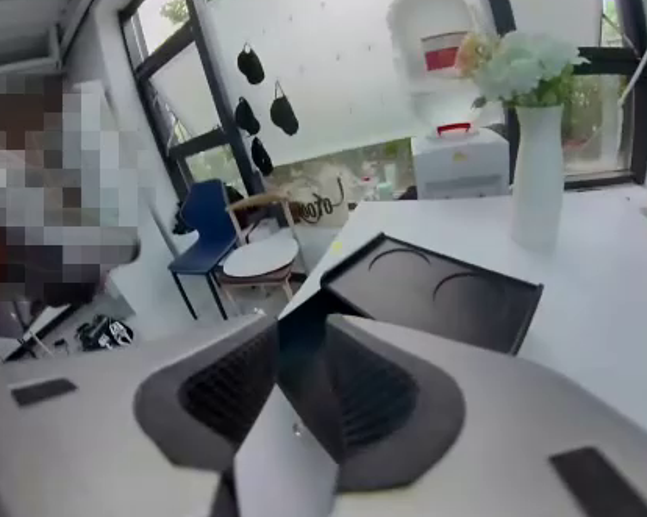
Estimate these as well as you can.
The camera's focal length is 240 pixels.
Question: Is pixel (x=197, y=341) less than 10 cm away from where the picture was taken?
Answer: yes

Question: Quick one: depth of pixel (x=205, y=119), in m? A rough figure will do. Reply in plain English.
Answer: Pixel (x=205, y=119) appears at a camera distance of 1.47 m.

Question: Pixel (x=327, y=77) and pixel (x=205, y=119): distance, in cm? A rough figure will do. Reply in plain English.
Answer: Pixel (x=205, y=119) lies at a distance from pixel (x=327, y=77) of about 105 cm.

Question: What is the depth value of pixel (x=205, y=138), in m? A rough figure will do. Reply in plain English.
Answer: The z-distance from the camera to pixel (x=205, y=138) is 1.53 m.

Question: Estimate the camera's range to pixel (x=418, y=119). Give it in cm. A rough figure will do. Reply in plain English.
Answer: Relative to the camera, pixel (x=418, y=119) sits at a depth of 69 cm.

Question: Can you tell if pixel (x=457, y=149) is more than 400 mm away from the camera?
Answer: yes

